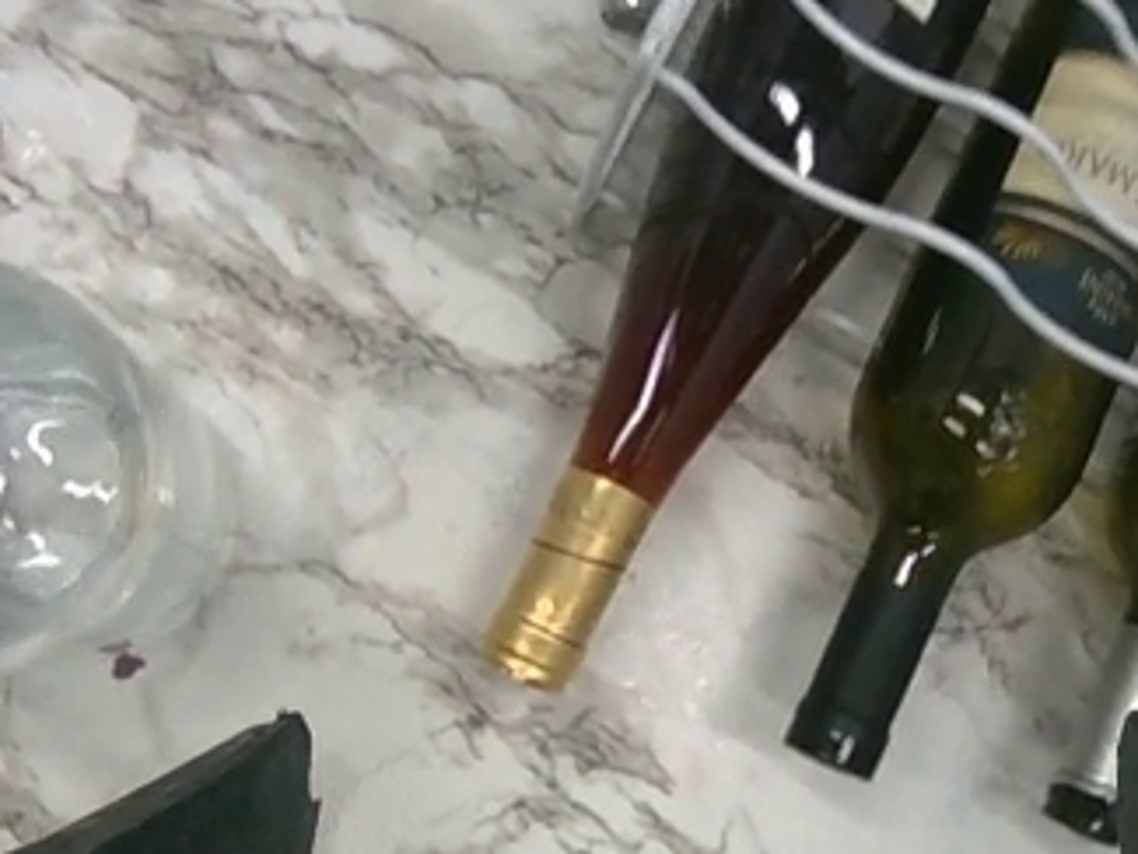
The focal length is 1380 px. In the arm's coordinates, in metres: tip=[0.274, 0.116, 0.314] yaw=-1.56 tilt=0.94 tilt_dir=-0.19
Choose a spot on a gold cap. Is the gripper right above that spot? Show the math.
Gold cap: at (547, 617)
Spot straight below the gripper: (504, 683)
Offset right in the picture ≈ 0.008 m
Offset up in the picture ≈ 0.020 m
Picture right, in the arm's axes = (cos(yaw), sin(yaw)) = (cos(-1.56), sin(-1.56)) = (0.011, -1.000)
Picture up, in the arm's axes = (-sin(yaw), cos(yaw)) = (1.000, 0.011)
Move = offset right × picture right + offset up × picture up = 0.008 × (0.011, -1.000) + 0.020 × (1.000, 0.011) = (0.020, -0.008) m
Goal = tip + move = (0.274, 0.116) + (0.020, -0.008) = (0.294, 0.108) m
Length of the move = √(0.020² + (-0.008)²) = 0.022 m
Lined up (within 0.02 m)? 0.022 ≥ 0.02, so no
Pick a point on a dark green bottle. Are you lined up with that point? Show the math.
Dark green bottle: at (975, 421)
Spot straight below the gripper: (504, 683)
Offset right in the picture ≈ 0.131 m
Offset up in the picture ≈ 0.076 m
Picture right, in the arm's axes = (cos(yaw), sin(yaw)) = (cos(-1.56), sin(-1.56)) = (0.011, -1.000)
Picture up, in the arm's axes = (-sin(yaw), cos(yaw)) = (1.000, 0.011)
Move = offset right × picture right + offset up × picture up = 0.131 × (0.011, -1.000) + 0.076 × (1.000, 0.011) = (0.077, -0.130) m
Goal = tip + move = (0.274, 0.116) + (0.077, -0.130) = (0.351, -0.014) m
Length of the move = √(0.077² + (-0.130)²) = 0.151 m
Lined up (within 0.02 m)? 0.151 ≥ 0.02, so no
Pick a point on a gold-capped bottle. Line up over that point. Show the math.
Gold-capped bottle: at (733, 250)
Spot straight below the gripper: (504, 683)
Offset right in the picture ≈ 0.060 m
Offset up in the picture ≈ 0.124 m
Picture right, in the arm's axes = (cos(yaw), sin(yaw)) = (cos(-1.56), sin(-1.56)) = (0.011, -1.000)
Picture up, in the arm's axes = (-sin(yaw), cos(yaw)) = (1.000, 0.011)
Move = offset right × picture right + offset up × picture up = 0.060 × (0.011, -1.000) + 0.124 × (1.000, 0.011) = (0.125, -0.059) m
Goal = tip + move = (0.274, 0.116) + (0.125, -0.059) = (0.399, 0.057) m
Length of the move = √(0.125² + (-0.059)²) = 0.138 m
Already lined up (within 0.02 m)? 0.138 ≥ 0.02, so no
